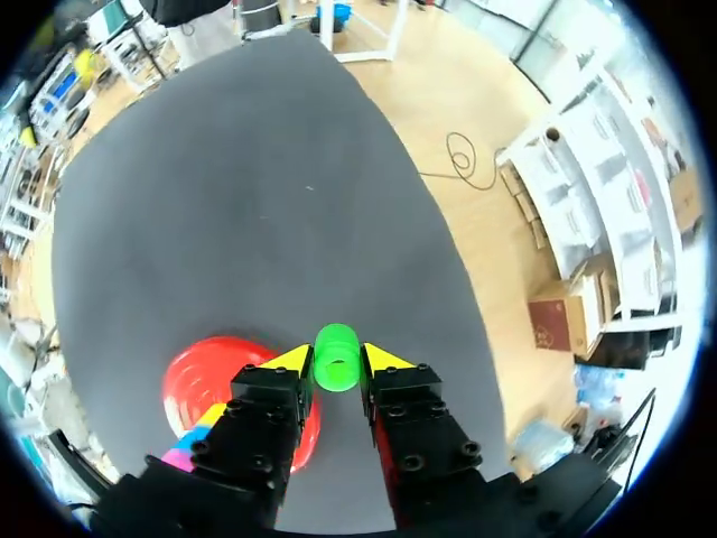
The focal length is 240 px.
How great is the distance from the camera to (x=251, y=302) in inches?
8.48

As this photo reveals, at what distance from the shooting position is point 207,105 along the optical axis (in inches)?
9.70

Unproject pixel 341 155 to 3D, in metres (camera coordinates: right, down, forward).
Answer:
(-0.005, -0.117, 0.241)

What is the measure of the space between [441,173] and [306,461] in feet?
3.96

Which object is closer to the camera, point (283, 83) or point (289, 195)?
point (289, 195)

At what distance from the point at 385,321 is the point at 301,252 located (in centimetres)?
10.4

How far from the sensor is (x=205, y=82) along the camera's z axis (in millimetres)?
253

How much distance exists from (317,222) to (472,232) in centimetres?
102.3

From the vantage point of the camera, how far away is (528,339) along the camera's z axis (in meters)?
0.98

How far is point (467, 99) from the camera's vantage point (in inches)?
46.14

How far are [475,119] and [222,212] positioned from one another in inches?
62.18

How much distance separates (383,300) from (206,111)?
13.62 inches

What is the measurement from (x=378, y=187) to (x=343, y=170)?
41mm

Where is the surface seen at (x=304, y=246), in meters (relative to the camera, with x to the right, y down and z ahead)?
(-0.040, -0.016, 0.226)

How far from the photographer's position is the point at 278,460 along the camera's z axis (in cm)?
4.4

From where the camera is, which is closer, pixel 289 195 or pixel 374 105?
pixel 289 195

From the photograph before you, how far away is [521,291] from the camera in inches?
39.52

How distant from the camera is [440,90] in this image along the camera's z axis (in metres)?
1.17

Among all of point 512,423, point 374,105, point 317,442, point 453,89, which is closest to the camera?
point 317,442

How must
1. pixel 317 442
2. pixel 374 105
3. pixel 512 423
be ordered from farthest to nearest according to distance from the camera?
pixel 512 423 > pixel 374 105 > pixel 317 442

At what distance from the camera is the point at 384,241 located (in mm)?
230

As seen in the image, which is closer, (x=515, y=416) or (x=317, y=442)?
(x=317, y=442)

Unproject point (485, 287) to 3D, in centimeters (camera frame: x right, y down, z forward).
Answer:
(67.3, 12.1, 99.5)
